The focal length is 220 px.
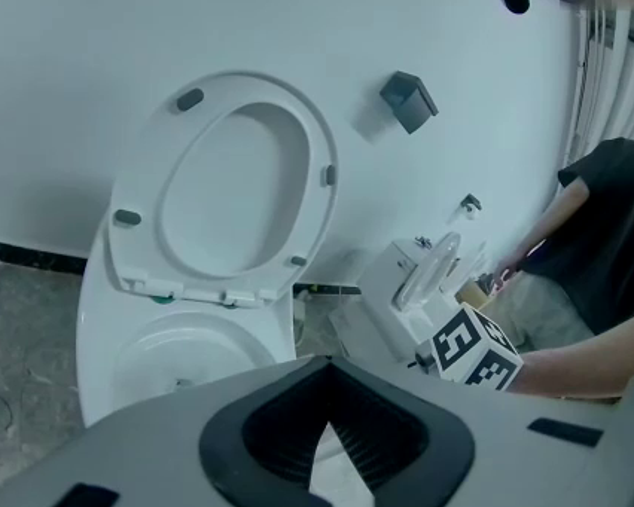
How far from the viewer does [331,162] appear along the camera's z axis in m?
0.40

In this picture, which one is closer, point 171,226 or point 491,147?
point 171,226

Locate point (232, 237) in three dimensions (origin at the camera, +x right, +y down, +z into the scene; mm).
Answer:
(-162, -31, 417)

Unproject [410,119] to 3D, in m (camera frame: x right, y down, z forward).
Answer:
(0.309, -0.447, 0.642)

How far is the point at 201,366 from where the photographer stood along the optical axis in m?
0.48

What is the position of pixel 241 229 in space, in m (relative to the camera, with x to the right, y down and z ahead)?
(-0.145, -0.045, 0.420)

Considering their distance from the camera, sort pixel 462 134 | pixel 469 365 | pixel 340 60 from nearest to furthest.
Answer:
pixel 469 365 → pixel 340 60 → pixel 462 134

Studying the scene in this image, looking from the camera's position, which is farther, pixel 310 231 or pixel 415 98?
pixel 415 98

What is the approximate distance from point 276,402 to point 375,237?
3.887ft

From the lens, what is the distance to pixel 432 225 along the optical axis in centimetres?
136.3

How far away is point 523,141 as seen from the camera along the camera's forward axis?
44.77 inches

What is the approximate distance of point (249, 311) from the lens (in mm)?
495

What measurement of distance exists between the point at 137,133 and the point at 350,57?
2.001 feet

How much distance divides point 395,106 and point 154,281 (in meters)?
0.80

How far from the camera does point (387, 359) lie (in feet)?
3.63

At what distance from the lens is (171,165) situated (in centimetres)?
28.0

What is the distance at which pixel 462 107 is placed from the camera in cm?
78.3

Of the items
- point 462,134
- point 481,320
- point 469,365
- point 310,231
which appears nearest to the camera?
point 469,365

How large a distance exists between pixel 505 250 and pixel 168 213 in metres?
3.29

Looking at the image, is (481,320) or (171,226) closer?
(481,320)

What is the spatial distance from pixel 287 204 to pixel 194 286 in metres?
0.24

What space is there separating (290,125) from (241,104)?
89 millimetres

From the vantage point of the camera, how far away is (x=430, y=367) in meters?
0.22
